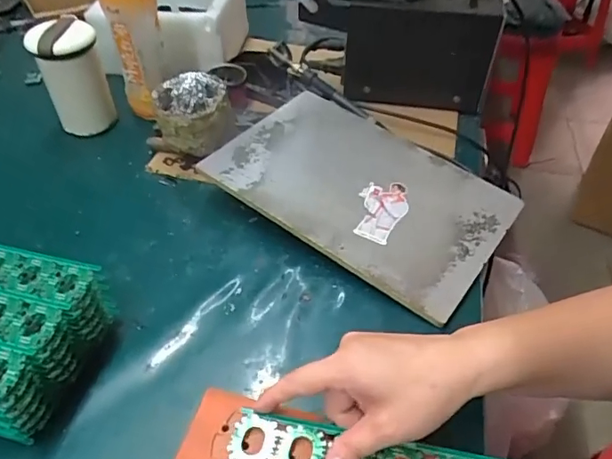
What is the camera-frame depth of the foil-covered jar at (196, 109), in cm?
59.3
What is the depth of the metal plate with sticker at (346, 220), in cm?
54.3
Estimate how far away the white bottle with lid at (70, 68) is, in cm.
62.2
